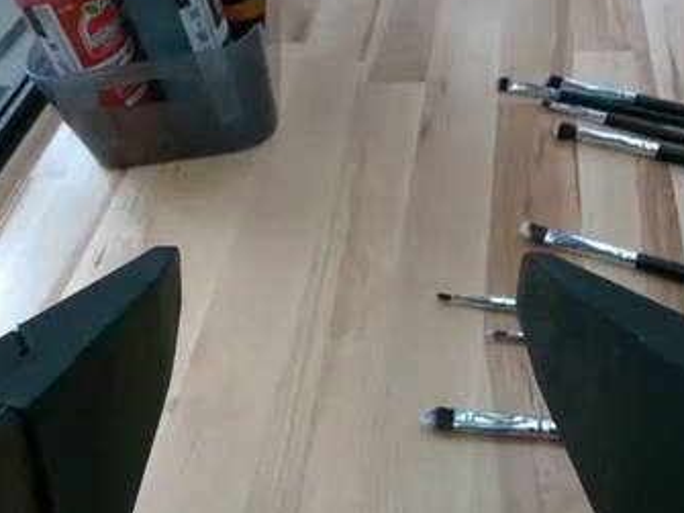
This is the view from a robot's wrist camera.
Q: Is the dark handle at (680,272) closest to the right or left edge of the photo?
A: Right
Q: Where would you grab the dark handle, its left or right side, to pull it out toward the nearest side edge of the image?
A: Right
